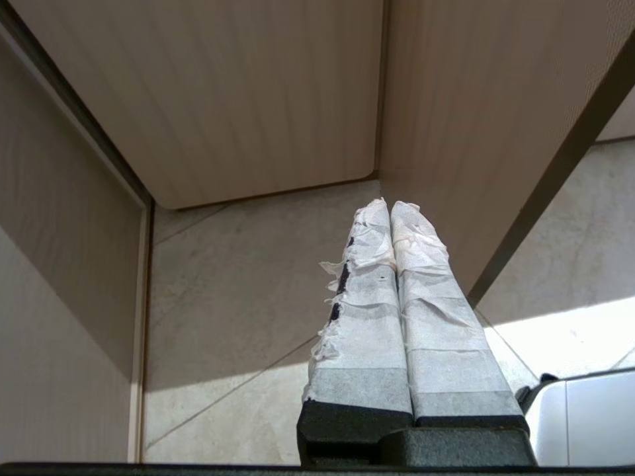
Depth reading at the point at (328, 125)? About 723 mm.
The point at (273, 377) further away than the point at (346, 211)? Nope.
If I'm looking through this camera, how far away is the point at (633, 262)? About 778 mm.
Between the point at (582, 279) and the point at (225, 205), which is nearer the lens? The point at (582, 279).
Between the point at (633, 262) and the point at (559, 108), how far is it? About 797 mm.
